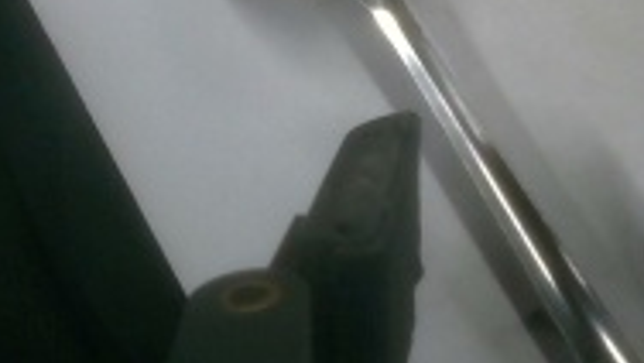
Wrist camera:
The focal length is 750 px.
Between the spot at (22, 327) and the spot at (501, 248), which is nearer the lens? The spot at (501, 248)
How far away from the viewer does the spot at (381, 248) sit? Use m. Approximately 0.071m
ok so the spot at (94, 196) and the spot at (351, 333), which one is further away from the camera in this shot The spot at (94, 196)
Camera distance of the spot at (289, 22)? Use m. Approximately 0.131m
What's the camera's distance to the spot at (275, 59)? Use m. Approximately 0.130m
